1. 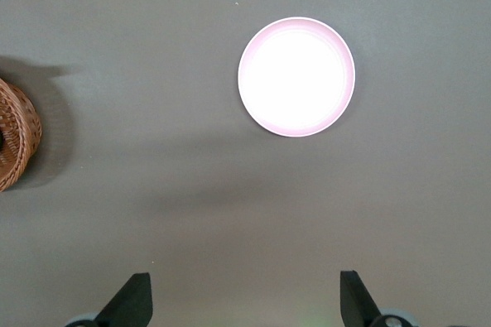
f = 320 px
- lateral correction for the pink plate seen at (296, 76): right
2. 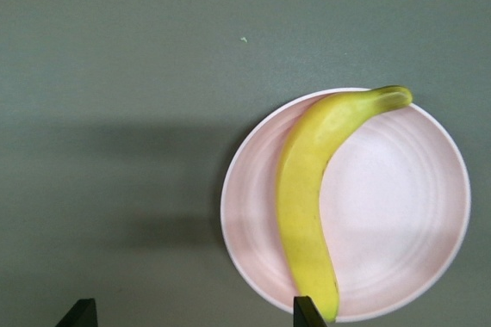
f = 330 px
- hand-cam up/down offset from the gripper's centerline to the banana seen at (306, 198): 1.4 inches up
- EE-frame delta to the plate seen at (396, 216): 6.4 inches right, 0.7 inches up and 4.6 inches forward
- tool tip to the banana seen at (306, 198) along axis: 3.7 inches
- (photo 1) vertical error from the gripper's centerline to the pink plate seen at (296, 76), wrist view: 6.2 inches up
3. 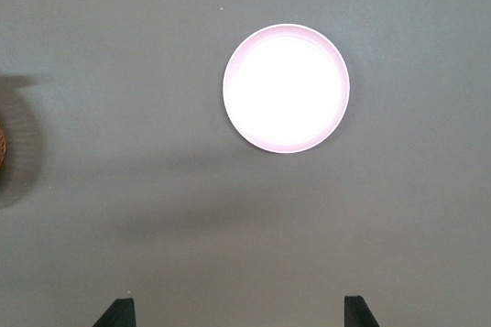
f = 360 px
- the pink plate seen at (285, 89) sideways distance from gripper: 1.9 inches right
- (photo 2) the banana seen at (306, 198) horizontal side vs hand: right
